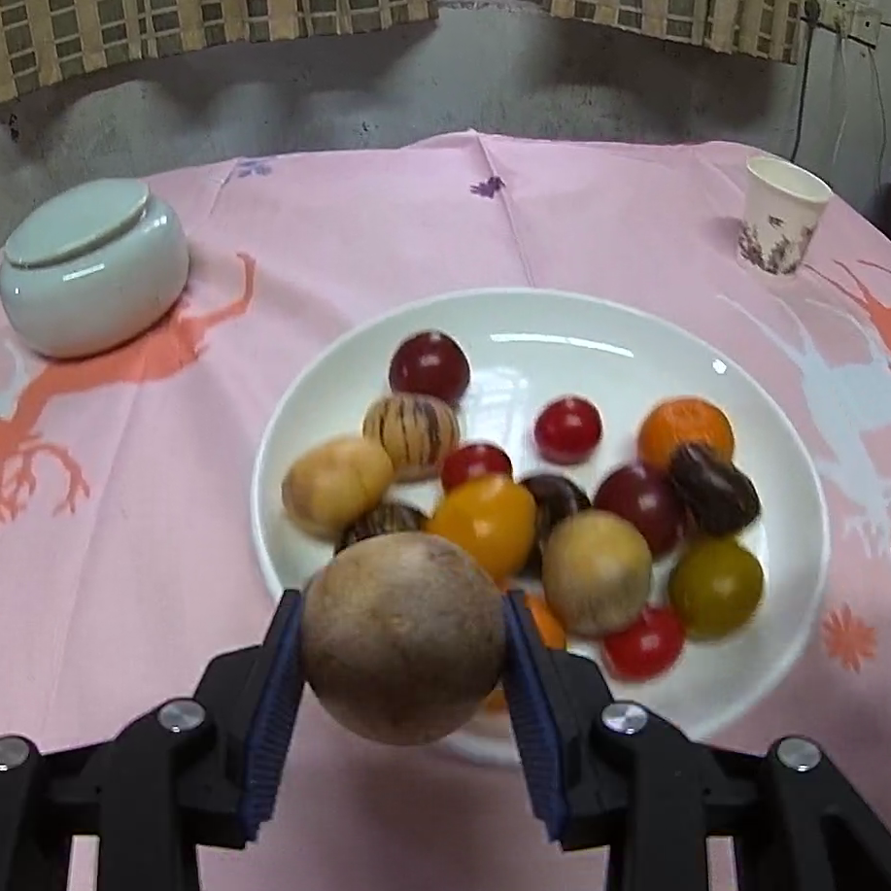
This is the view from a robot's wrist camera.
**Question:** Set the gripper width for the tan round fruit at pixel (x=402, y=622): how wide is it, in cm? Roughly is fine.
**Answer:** Approx. 4 centimeters

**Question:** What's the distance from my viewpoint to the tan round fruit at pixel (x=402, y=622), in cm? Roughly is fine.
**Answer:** Approx. 10 centimeters

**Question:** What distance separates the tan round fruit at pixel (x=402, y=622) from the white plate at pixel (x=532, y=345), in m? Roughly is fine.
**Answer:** Approx. 0.25 meters

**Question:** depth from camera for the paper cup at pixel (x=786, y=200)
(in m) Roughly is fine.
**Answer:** Approx. 0.33 meters

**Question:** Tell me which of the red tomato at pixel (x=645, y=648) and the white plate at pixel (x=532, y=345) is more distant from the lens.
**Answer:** The white plate

